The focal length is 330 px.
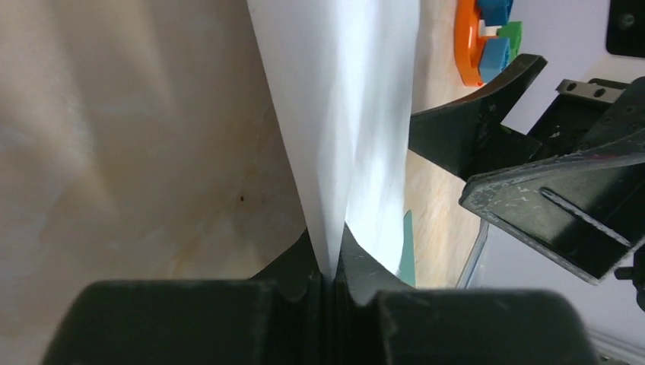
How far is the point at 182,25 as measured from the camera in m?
0.10

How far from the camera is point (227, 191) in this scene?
126 millimetres

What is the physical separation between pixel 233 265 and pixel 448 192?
328mm

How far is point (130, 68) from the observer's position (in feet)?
0.29

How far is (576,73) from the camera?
0.50 m

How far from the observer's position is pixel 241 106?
122mm

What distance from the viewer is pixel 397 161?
222 millimetres

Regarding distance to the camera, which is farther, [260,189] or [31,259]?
[260,189]

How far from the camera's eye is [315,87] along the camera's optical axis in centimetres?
12.5

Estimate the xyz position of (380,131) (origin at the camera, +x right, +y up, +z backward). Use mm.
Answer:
(30, 29, -189)

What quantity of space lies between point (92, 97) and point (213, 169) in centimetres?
4.3

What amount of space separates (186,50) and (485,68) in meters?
0.30

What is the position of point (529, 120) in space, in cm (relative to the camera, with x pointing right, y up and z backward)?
(35.4, 10.9, -57.4)

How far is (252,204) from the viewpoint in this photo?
138mm

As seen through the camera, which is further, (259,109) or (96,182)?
(259,109)

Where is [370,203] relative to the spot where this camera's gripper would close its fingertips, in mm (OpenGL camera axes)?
(25, 7, -47)

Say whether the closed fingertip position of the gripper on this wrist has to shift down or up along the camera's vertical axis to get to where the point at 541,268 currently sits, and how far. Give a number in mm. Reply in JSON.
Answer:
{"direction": "down", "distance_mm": 181}

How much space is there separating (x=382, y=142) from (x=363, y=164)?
2.4cm

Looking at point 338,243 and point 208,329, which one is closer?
point 208,329

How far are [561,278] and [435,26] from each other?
75.3cm

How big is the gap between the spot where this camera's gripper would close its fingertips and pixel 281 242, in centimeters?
2.7

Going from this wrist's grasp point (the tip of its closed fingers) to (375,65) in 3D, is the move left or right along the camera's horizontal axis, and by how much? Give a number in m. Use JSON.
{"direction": "right", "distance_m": 0.024}

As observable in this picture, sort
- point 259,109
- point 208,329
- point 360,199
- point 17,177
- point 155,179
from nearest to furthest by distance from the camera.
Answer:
point 208,329
point 17,177
point 155,179
point 259,109
point 360,199

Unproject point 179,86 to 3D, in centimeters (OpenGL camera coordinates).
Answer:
(-4.6, 3.0, -10.1)

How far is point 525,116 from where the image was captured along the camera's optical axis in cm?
57.4

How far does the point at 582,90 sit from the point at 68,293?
277 millimetres

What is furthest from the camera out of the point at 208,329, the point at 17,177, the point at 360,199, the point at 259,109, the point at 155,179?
the point at 360,199
